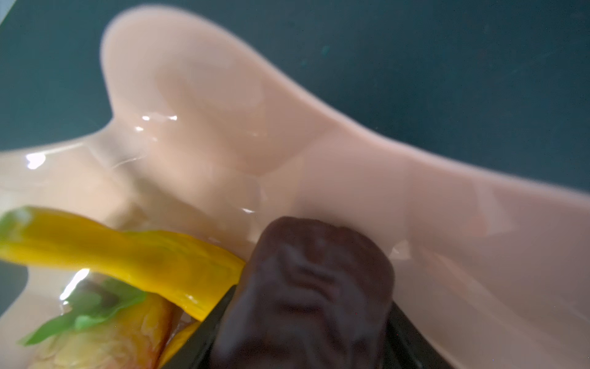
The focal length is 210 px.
What depth would a depth sensor at the camera report for pixel (397, 38)? (in millimeters) Just the number.

86

Measure pixel (431, 108) to pixel (145, 322), straight line. (in millimeters) Just the number.

152

What's the range from the camera to pixel (340, 27)? (in millimeters) Just the number.

90

what is distance of pixel (444, 57) to the camera
(in millimeters) Just the number.

84

How far is pixel (431, 108) from where the picture was taken? (in millimeters) Just the number.

88

Tell me the distance from the camera to pixel (209, 318). (in millimeters) Just the number.

70

Compute the norm of the vector from pixel (397, 38) to pixel (209, 318). (in millimeters) Just the number.

124

What's the camera depth reading for pixel (145, 322)? (in millimeters) Just the number.

91

